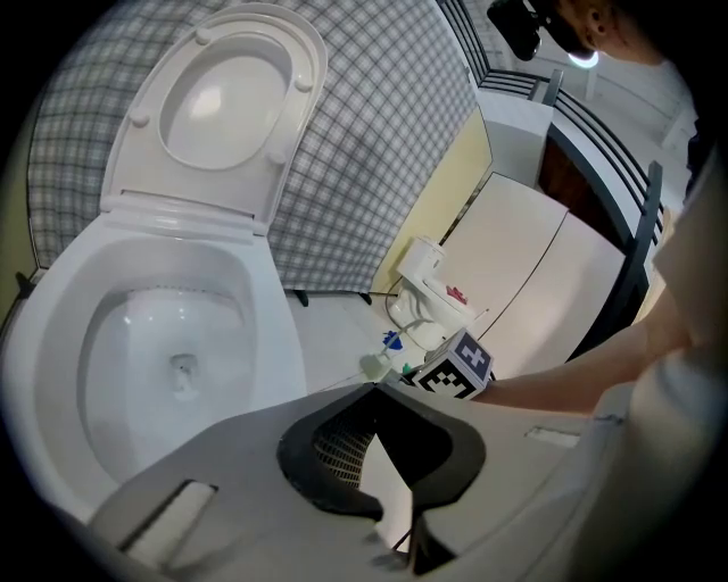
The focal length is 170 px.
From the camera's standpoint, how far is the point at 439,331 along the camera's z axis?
1.210m

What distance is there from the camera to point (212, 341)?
28.3cm

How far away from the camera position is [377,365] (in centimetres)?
72.5

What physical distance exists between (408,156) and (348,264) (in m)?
0.709

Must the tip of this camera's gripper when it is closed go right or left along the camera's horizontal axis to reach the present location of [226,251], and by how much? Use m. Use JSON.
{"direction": "left", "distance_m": 0.258}

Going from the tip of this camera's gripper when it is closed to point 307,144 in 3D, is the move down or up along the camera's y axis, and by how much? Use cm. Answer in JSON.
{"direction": "up", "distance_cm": 59.6}

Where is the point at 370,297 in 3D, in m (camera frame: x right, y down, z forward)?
(0.037, 0.039, 1.418)

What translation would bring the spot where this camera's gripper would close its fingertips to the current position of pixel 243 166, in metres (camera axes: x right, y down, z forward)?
(-0.251, -0.306, 0.144)

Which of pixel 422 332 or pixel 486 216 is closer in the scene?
pixel 422 332

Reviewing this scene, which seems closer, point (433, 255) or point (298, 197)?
point (298, 197)

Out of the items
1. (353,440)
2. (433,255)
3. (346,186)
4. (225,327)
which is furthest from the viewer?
(433,255)

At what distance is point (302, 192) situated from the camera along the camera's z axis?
2.006 ft

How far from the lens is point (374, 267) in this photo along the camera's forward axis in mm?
1210

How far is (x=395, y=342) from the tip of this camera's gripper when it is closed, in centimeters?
102.1

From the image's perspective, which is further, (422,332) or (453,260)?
(453,260)

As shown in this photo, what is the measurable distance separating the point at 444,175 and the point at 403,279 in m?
0.821

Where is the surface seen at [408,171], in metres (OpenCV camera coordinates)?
(0.243, -0.687, 0.837)

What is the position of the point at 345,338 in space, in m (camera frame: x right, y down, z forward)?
(-0.108, 0.241, 0.884)

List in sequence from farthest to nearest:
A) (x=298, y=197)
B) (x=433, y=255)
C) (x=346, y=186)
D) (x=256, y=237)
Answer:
(x=433, y=255) > (x=346, y=186) > (x=298, y=197) > (x=256, y=237)

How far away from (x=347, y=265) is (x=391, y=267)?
1.445ft

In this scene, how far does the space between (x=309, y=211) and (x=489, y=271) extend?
5.048 ft

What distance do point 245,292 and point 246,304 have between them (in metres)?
0.019

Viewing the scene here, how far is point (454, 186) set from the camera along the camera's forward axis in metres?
1.150

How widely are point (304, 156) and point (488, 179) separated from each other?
1.813m

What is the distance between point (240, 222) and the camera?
30.3 centimetres

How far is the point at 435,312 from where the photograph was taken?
1129 mm

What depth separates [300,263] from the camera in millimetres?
826
